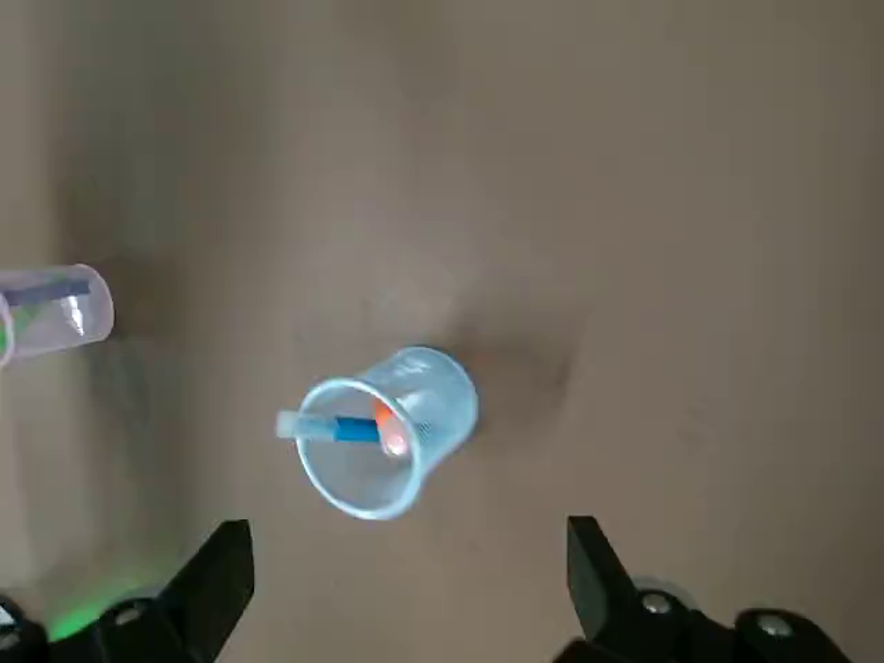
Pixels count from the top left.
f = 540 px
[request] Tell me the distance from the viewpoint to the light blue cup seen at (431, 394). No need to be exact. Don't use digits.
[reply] Thirty-four centimetres
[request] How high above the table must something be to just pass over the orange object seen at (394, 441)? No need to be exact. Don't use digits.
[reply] Nine centimetres
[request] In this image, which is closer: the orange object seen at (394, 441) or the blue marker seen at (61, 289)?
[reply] The orange object
